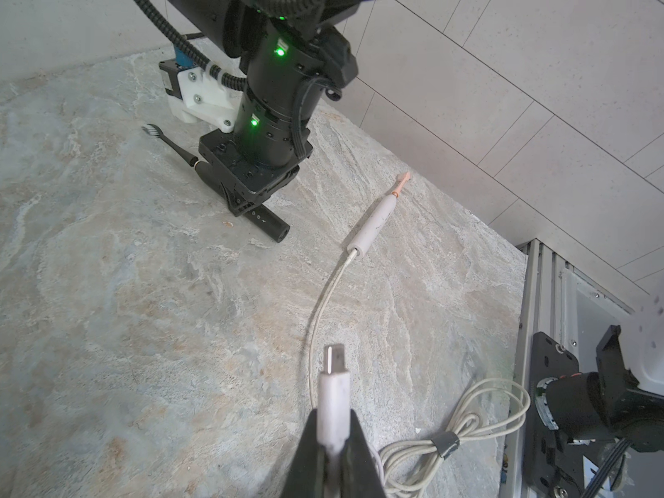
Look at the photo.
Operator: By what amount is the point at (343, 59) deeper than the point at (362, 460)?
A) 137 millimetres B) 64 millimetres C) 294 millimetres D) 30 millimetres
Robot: A
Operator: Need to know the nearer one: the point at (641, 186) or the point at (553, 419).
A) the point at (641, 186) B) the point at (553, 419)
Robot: B
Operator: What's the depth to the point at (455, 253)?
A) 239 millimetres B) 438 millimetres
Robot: B
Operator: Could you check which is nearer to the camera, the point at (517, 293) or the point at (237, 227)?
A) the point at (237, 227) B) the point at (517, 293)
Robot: A
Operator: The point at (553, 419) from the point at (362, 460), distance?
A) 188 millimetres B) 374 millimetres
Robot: B
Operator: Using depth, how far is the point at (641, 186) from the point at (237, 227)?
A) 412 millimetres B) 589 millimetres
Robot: B
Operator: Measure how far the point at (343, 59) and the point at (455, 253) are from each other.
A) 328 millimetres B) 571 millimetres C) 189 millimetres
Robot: A
